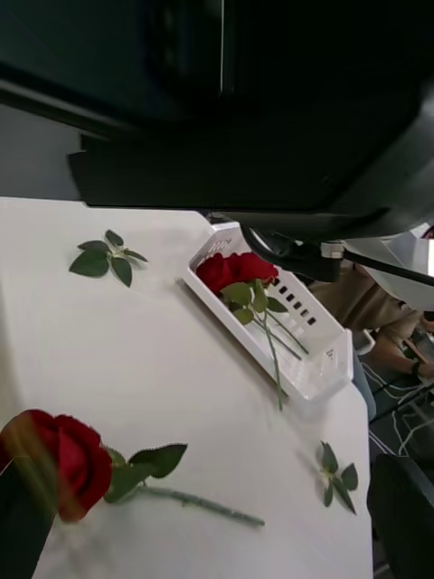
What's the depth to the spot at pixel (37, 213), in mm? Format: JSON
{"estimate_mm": 512}
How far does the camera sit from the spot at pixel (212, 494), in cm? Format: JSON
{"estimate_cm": 39.0}
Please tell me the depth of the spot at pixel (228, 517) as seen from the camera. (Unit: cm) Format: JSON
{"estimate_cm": 38.3}
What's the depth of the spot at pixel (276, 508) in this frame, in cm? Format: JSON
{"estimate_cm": 44.2}
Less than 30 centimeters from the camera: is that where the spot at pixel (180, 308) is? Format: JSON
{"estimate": false}
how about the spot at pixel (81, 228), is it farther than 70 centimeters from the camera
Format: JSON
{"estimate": false}
